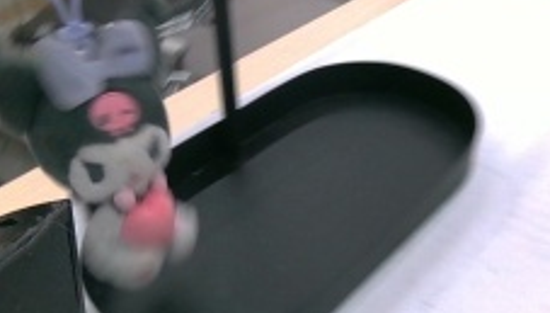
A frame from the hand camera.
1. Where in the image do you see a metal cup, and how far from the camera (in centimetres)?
I can't spot any metal cup.
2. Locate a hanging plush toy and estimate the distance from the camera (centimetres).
(110, 168), 23.2cm
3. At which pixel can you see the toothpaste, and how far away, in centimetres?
This photo doesn't show any toothpaste.
